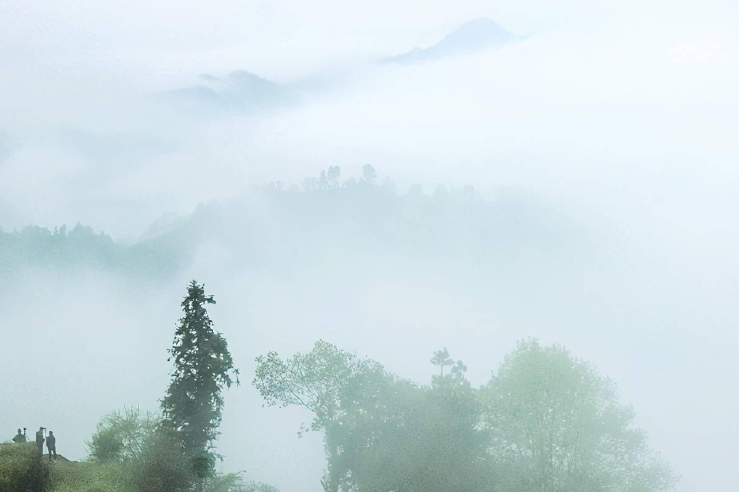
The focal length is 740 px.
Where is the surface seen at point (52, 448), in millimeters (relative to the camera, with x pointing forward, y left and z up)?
(57315, 24251, -15575)

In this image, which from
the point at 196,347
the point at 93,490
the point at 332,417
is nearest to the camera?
the point at 93,490

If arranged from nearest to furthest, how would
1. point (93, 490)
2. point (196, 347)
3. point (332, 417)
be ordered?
point (93, 490) < point (196, 347) < point (332, 417)

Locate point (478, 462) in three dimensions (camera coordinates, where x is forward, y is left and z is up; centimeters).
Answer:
(6396, -940, -1866)

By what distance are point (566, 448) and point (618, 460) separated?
39.9 feet

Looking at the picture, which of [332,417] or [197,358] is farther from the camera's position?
[332,417]

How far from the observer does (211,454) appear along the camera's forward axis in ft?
210

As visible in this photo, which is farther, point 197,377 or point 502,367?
point 502,367

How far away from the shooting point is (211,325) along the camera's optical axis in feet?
217

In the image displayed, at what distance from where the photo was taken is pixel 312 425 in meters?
79.1

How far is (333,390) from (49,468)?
3059 cm

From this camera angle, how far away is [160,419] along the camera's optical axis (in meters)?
65.4

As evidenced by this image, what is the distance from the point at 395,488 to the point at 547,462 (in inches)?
533

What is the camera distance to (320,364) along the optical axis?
259 ft

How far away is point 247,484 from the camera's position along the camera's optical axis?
70.0 metres

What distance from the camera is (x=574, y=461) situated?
65896mm

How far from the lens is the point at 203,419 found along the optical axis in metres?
63.9

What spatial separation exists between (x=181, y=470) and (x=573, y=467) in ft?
119

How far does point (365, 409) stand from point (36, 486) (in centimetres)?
3180

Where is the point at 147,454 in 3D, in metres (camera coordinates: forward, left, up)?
(58.56, 17.38, -16.42)

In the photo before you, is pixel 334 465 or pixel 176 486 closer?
pixel 176 486

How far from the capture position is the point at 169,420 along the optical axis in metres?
63.3

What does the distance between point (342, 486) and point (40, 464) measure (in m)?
29.9
